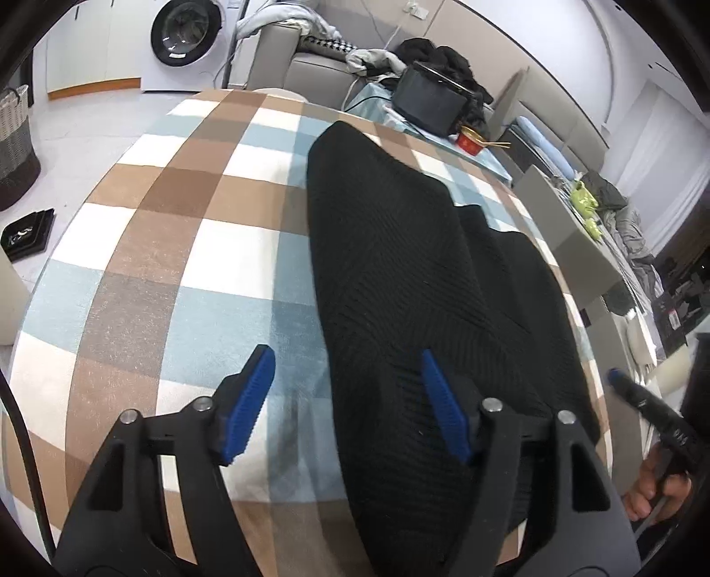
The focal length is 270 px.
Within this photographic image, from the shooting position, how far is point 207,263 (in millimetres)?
176

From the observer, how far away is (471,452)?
0.193 feet

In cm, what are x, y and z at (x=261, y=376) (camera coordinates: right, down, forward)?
(-3.2, 3.7, 9.5)

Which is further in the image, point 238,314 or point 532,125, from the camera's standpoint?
point 532,125

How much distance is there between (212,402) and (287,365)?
8.2 centimetres

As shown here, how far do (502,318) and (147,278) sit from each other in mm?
303

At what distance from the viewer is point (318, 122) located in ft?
1.178

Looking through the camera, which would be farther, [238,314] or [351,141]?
[351,141]

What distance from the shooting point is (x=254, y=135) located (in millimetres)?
290

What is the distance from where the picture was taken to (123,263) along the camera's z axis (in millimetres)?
152

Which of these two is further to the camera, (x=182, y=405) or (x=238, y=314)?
(x=238, y=314)

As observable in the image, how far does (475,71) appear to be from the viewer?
1.735 metres

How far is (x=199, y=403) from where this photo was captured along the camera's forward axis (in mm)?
70

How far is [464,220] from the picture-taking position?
1.015 feet

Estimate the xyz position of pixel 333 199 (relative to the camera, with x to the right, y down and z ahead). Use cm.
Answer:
(-0.9, -6.1, 20.5)

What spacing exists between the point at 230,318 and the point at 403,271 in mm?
120

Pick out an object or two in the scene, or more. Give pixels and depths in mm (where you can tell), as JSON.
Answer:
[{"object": "red bowl", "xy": [471, 139], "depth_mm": 839}, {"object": "washing machine", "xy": [186, 39]}, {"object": "woven laundry basket", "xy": [15, 147]}, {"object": "black bin", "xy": [430, 107], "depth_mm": 758}, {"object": "black ribbed knit garment", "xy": [400, 266], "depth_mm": 190}]

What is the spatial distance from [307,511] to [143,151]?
35.4cm
